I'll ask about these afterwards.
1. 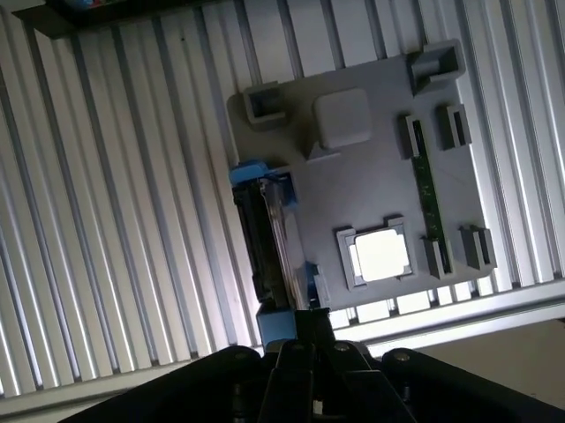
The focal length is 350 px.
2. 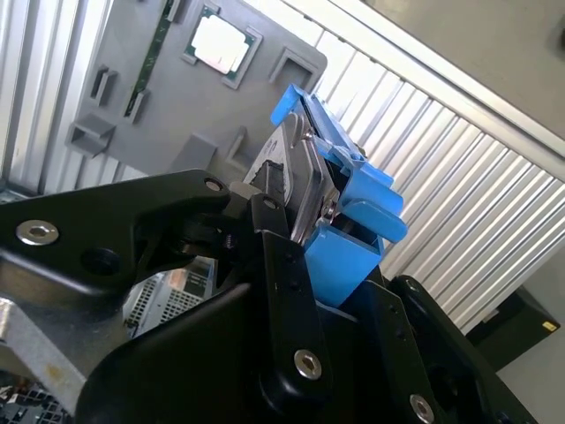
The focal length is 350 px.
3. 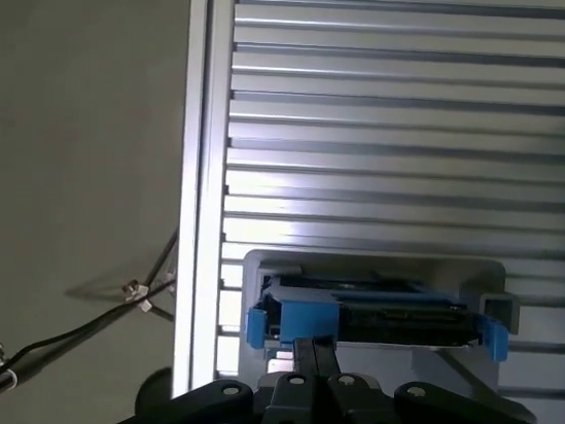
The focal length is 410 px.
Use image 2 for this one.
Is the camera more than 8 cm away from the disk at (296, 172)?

Yes

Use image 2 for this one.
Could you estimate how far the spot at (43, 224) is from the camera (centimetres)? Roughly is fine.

7 cm

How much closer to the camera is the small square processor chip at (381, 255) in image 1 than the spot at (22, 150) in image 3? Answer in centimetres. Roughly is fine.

80 cm

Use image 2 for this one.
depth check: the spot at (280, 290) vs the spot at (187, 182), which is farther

The spot at (187, 182)

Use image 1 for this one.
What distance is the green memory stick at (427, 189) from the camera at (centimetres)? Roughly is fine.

32 cm

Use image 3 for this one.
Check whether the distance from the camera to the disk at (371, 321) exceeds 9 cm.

Yes

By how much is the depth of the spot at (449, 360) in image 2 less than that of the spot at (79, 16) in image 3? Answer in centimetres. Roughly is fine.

105 cm

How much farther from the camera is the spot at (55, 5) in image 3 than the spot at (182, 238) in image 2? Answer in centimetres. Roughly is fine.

104 cm

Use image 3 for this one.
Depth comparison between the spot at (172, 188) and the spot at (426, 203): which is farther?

The spot at (172, 188)

